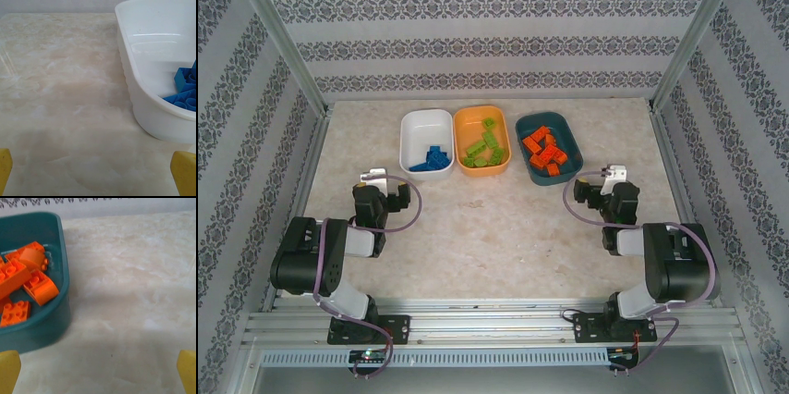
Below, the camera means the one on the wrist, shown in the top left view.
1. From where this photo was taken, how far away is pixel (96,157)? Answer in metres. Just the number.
0.159
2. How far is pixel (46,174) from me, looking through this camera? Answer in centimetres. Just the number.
14.7
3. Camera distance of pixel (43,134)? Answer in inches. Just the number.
6.9
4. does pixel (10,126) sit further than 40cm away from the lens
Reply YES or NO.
NO.
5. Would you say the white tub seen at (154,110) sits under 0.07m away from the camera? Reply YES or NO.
NO.
